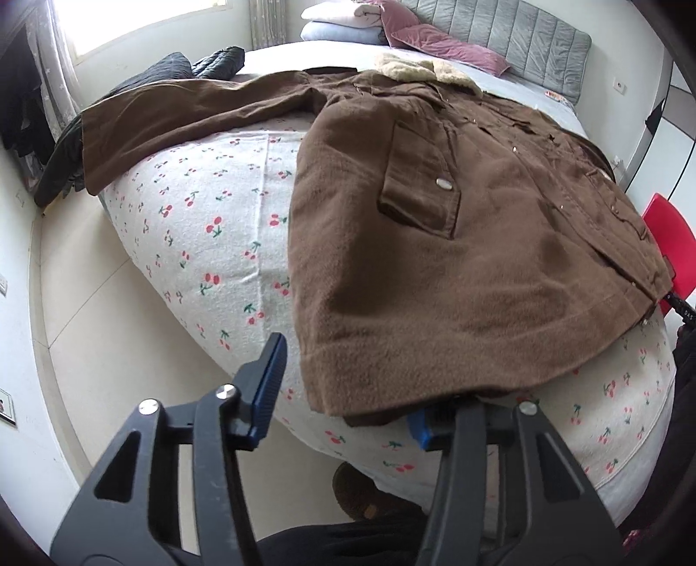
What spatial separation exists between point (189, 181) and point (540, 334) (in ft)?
0.91

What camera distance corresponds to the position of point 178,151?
240 millimetres

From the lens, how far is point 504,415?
0.214ft

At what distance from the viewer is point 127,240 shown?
24.9 cm

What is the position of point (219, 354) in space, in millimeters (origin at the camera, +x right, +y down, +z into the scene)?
(-81, 54, 166)

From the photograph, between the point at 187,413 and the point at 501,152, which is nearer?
the point at 187,413

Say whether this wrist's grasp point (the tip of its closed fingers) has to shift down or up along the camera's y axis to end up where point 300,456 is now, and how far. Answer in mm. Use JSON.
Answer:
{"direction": "down", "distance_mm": 347}

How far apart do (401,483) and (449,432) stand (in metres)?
0.11

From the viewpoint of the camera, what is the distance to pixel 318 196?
0.15 m

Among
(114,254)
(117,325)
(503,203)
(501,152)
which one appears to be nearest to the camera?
(503,203)

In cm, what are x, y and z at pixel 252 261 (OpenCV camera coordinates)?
(-5.3, -1.0, 15.9)

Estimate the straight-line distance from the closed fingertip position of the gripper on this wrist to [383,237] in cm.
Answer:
6.1

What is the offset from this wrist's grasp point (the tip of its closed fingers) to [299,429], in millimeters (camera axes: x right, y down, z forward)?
(-24, 61, 15)

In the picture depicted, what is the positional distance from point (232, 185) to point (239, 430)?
189mm

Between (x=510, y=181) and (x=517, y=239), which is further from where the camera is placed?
(x=510, y=181)

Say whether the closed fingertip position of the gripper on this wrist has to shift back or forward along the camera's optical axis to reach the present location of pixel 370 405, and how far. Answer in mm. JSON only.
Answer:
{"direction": "back", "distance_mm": 54}

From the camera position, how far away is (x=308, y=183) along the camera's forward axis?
15.2 centimetres

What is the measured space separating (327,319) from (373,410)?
0.126ft

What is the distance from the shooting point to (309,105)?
312 millimetres

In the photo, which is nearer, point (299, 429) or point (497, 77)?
point (299, 429)

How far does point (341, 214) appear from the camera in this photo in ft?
0.43

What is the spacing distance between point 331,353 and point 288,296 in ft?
0.21

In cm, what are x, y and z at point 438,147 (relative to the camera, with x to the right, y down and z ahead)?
(10.1, -13.0, 23.3)

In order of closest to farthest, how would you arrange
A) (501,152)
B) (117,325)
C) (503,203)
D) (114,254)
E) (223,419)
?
(223,419) < (503,203) < (501,152) < (117,325) < (114,254)

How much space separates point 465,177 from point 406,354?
0.19m

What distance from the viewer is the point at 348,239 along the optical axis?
122 mm

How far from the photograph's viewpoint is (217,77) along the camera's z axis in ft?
1.53
